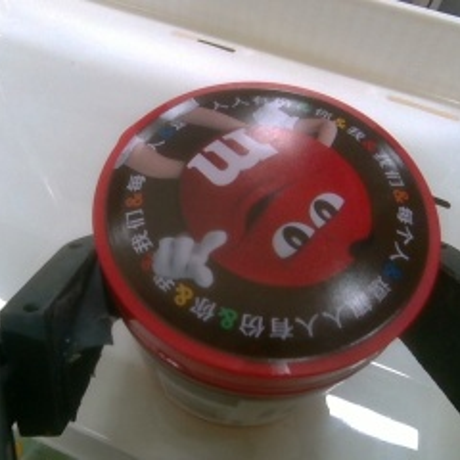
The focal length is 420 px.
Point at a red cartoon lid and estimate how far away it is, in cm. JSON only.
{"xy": [267, 230], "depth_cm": 7.2}
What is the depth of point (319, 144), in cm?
8.0
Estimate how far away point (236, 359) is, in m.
0.062
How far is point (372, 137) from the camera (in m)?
0.081
